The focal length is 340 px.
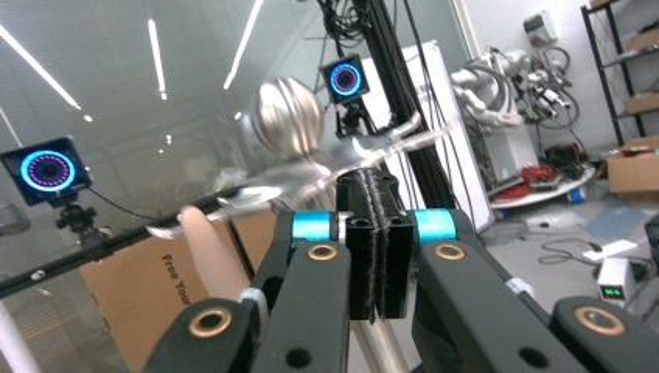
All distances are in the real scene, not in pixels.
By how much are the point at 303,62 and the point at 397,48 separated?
5.887ft

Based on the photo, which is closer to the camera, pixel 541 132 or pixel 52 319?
pixel 52 319

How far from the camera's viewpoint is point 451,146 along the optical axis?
7.367ft

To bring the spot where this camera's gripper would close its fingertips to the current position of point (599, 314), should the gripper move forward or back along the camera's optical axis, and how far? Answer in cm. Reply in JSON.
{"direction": "back", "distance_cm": 5.8}

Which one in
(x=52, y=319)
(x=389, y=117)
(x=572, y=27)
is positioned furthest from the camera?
(x=572, y=27)

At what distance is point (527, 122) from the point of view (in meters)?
2.578

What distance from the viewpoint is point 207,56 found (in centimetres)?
254.3

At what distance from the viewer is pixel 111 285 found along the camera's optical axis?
1471mm

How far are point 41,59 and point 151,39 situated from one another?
2.166 ft

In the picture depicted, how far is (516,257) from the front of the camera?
201.3cm

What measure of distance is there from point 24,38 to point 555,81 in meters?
3.725

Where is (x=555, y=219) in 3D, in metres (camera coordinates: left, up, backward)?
(-1.528, -0.228, -2.263)

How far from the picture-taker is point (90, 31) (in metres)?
2.221

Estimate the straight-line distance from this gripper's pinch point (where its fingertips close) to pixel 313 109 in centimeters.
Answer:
5.8

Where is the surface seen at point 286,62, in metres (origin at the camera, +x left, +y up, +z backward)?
(0.355, 1.027, -2.806)

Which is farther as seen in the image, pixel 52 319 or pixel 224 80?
pixel 224 80

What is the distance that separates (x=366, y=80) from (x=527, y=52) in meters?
2.615

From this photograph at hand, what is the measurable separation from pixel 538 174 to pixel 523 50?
3.980 feet

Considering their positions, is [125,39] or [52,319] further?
[125,39]

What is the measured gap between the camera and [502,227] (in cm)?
244.6

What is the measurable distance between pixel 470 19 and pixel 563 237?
7.550 feet

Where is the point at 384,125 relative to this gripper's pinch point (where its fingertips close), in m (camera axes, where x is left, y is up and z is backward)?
(-0.220, 0.262, -1.286)

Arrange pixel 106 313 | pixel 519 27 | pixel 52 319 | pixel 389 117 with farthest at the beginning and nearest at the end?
pixel 519 27
pixel 52 319
pixel 106 313
pixel 389 117

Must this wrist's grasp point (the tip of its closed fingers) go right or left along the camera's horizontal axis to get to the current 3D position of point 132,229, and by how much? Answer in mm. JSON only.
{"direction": "left", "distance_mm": 546}

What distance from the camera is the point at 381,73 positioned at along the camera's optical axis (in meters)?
1.244

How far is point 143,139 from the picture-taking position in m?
2.332

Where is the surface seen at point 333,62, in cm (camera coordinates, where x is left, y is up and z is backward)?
(-1.3, 39.1, -106.8)
